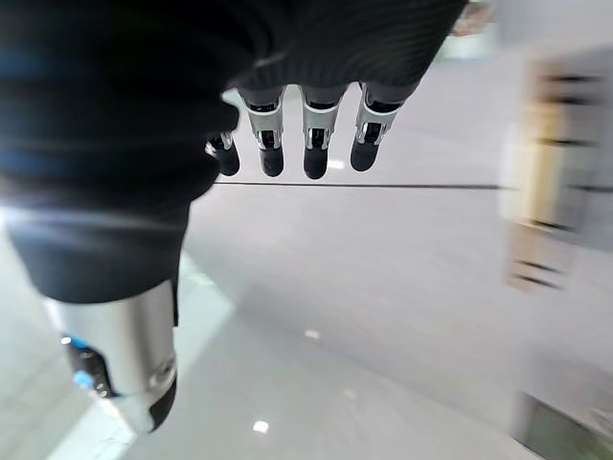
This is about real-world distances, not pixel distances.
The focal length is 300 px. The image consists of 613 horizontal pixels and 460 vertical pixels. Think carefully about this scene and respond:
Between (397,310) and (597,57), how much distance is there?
0.674m

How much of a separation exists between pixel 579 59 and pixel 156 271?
0.508 metres

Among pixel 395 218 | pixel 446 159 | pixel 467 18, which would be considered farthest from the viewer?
pixel 395 218

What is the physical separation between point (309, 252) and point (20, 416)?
1257 millimetres

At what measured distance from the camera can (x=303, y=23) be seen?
6.6 centimetres

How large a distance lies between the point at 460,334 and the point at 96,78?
92.2 centimetres

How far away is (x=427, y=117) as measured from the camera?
0.493 metres

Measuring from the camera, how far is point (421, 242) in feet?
2.186

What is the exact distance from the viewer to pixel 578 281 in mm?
522

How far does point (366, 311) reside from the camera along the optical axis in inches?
38.45

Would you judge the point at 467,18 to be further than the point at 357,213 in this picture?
No

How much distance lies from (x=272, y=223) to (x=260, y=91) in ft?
2.692

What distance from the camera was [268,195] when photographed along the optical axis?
84.6 cm

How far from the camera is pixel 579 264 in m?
0.502

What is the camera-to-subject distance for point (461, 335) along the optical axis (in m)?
0.795

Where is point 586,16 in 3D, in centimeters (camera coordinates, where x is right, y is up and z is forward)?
(31.8, 24.5, 31.7)

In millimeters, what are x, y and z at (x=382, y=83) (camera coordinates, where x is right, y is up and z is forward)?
(32, 57, 108)

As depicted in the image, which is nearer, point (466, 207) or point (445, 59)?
point (445, 59)

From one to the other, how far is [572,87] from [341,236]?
50.6 cm

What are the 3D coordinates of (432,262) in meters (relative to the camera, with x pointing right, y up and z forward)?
(0.318, -0.040, 0.686)

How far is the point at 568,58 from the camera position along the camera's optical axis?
35.1 cm

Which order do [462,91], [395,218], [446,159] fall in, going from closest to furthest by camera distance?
[462,91]
[446,159]
[395,218]
